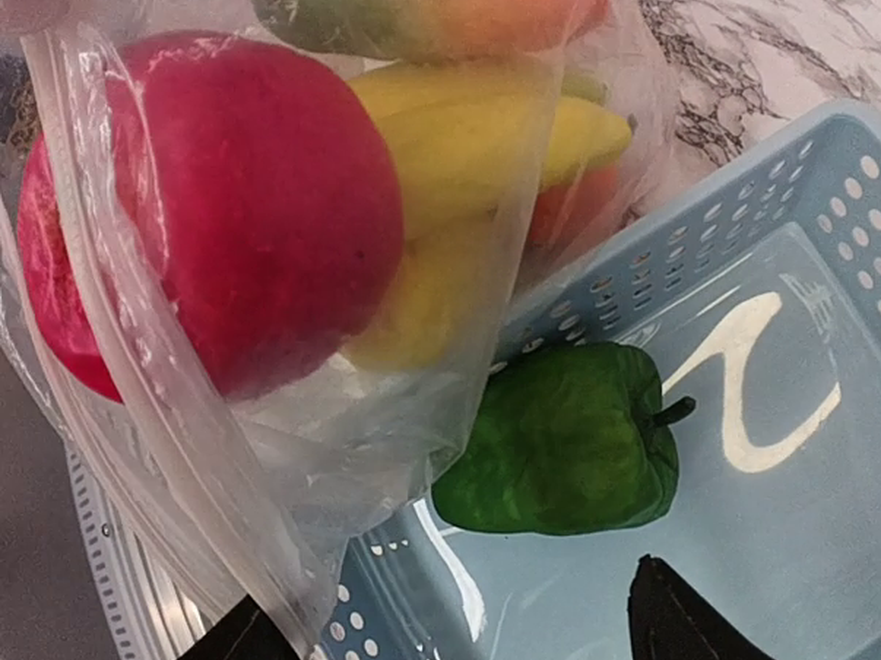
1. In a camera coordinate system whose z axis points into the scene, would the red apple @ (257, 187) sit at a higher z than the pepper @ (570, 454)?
no
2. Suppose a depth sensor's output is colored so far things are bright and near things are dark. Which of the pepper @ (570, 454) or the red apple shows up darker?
the red apple
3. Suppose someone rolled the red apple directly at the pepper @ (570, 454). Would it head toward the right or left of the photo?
right
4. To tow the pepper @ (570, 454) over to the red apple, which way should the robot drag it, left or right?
left
